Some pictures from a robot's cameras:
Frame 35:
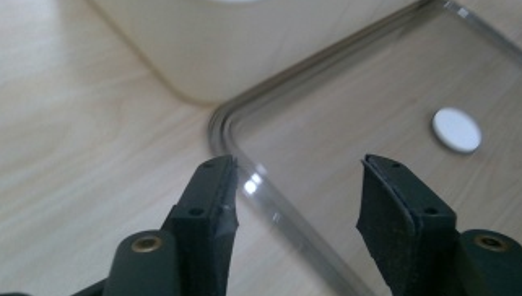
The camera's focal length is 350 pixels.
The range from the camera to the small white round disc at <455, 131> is 24cm.
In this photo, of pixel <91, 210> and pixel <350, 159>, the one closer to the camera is pixel <91, 210>.
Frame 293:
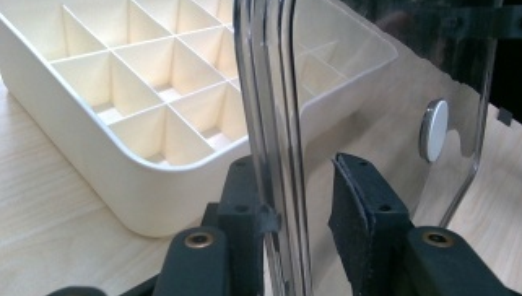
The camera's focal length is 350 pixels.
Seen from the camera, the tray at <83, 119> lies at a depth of 18cm.
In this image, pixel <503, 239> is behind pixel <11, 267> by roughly 14cm.
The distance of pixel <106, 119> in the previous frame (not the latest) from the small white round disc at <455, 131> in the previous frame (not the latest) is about 22cm.
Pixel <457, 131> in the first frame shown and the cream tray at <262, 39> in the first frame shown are 15cm apart.
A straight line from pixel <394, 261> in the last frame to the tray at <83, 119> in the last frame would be 16cm long.
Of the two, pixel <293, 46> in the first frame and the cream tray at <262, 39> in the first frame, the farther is pixel <293, 46> in the first frame.
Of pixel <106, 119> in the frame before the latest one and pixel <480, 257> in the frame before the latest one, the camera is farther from pixel <106, 119> in the frame before the latest one.
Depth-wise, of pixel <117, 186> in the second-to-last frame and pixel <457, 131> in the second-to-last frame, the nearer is pixel <117, 186> in the second-to-last frame.
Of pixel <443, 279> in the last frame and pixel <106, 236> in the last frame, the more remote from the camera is pixel <106, 236> in the last frame.
